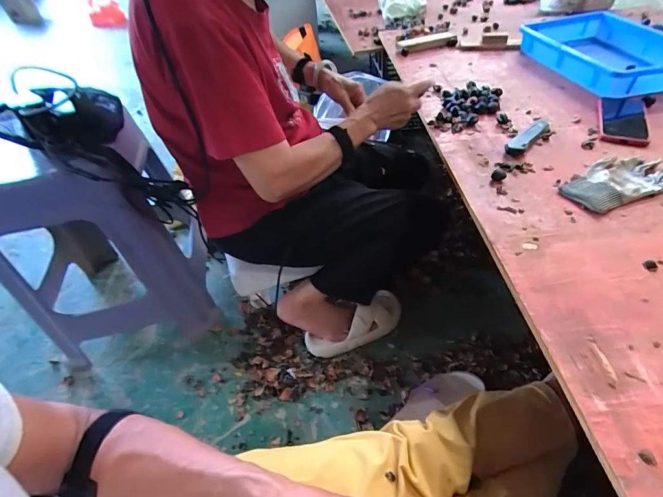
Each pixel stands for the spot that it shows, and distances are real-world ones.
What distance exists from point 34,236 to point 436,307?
1.281 metres

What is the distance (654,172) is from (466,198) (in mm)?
299

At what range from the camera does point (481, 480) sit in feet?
1.556

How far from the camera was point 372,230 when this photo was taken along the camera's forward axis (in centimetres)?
71.5

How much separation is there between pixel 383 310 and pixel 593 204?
18.61 inches

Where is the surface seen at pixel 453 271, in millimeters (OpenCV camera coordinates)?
(334, 64, 987)

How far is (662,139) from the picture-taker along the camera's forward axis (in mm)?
641

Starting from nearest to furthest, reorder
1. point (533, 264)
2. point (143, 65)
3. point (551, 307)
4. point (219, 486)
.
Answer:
point (219, 486), point (551, 307), point (533, 264), point (143, 65)

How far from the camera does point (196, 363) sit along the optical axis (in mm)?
864

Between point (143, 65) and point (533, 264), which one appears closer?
point (533, 264)

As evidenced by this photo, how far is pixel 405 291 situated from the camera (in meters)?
0.954

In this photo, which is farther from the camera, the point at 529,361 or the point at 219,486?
the point at 529,361

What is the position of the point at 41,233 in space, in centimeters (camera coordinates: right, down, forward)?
(-95.1, -5.0, 122.9)

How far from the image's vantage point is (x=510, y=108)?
0.759 meters

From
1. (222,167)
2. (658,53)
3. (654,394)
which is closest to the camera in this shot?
(654,394)

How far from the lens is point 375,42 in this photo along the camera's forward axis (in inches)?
47.86

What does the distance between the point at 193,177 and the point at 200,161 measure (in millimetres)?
52

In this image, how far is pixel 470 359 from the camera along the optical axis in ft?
2.586

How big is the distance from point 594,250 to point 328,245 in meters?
0.437

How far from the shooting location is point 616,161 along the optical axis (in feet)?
1.946

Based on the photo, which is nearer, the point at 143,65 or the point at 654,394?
the point at 654,394

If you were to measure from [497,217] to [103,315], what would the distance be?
2.632 feet

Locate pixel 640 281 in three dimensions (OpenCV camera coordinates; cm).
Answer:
(37.6, 4.0, 43.0)
